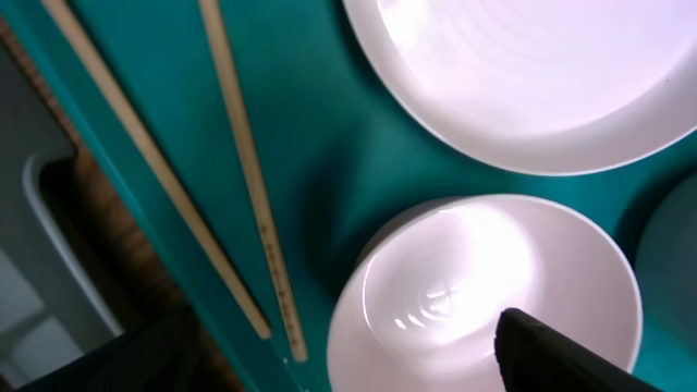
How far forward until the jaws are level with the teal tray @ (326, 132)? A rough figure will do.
Roughly 0.08m ahead of the tips.
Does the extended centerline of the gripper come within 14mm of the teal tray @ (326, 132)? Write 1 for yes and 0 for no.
0
